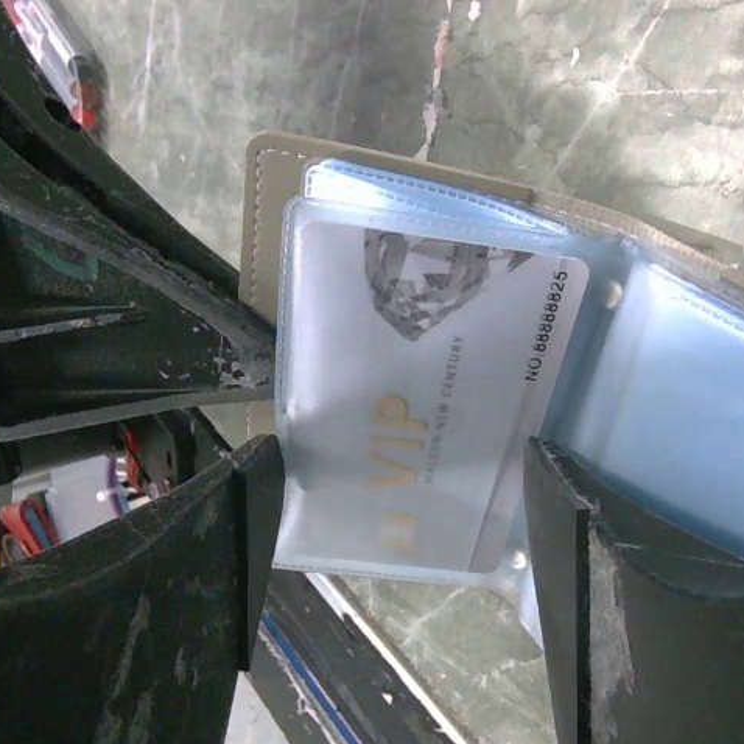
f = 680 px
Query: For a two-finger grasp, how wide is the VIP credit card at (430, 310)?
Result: I'd estimate 5 centimeters.
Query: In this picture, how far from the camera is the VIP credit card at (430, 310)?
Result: Estimated at 12 centimeters.
